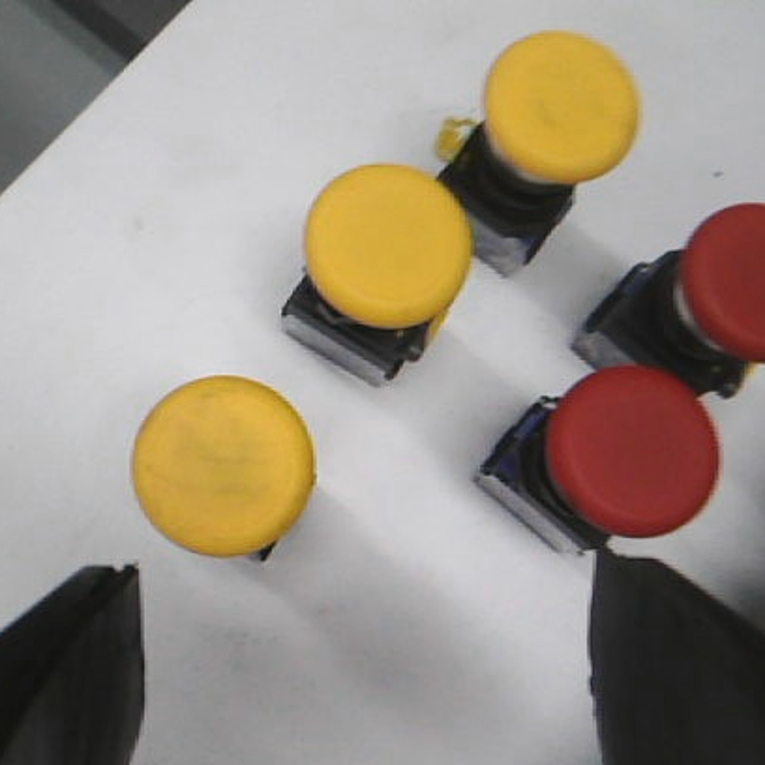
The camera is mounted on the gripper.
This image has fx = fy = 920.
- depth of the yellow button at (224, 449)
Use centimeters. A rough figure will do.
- That's 19 centimeters.
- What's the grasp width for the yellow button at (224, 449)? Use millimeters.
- It's about 37 millimeters across.
